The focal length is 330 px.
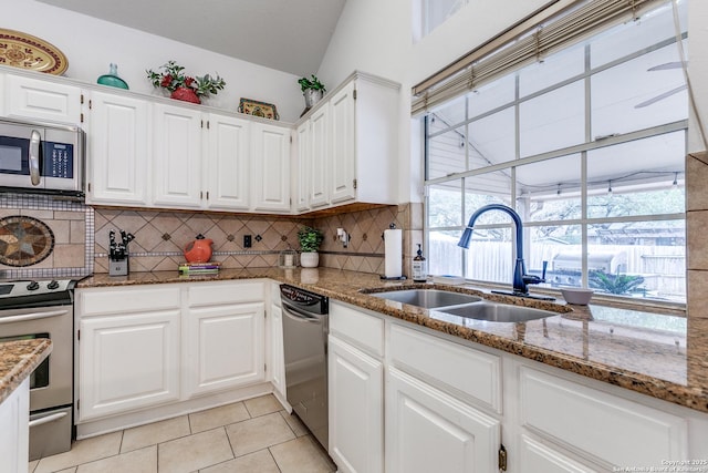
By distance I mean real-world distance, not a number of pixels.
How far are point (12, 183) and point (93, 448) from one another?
160cm

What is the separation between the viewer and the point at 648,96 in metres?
1.26

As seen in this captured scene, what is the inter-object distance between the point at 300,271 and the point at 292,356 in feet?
2.61

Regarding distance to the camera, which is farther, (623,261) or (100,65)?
(100,65)

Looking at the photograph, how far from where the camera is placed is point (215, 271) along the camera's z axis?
2.61 m

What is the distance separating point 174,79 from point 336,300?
2278 mm

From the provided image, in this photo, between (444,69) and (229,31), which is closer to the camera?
(444,69)

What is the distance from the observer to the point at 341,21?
9.51 feet

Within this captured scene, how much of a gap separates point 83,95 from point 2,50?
0.55m

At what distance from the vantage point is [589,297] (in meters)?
1.26

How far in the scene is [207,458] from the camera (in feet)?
5.85

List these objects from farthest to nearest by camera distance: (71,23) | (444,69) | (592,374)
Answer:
(71,23)
(444,69)
(592,374)

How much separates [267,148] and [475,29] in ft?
5.92

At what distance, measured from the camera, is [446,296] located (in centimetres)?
180

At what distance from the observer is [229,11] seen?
2.67m

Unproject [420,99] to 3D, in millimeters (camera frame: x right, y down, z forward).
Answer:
(428, -876, 2133)

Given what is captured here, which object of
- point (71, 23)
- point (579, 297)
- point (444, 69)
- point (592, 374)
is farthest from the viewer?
point (71, 23)

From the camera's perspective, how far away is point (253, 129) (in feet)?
9.23

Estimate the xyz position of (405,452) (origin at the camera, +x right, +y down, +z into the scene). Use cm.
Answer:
(18, 77, 120)

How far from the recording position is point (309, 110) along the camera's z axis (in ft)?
9.42

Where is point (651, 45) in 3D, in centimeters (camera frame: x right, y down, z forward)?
(112, -72, 125)

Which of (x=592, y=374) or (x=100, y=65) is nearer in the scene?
(x=592, y=374)

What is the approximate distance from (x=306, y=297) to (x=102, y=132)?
1.84m
